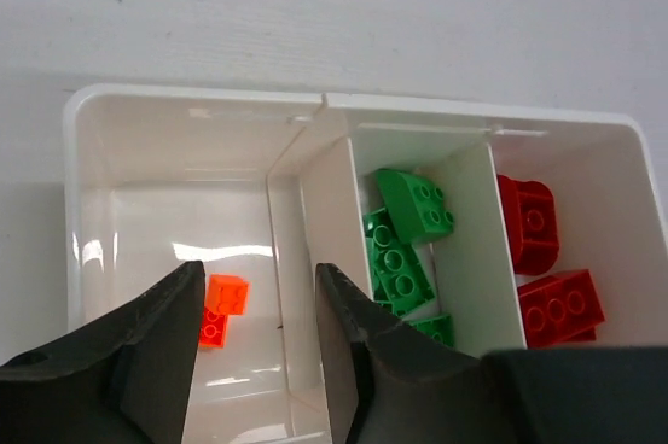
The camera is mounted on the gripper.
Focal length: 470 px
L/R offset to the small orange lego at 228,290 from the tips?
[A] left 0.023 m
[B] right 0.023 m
[A] left 0.023 m
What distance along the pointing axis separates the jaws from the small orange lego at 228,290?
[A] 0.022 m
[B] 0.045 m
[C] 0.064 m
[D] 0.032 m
[B] 0.045 m
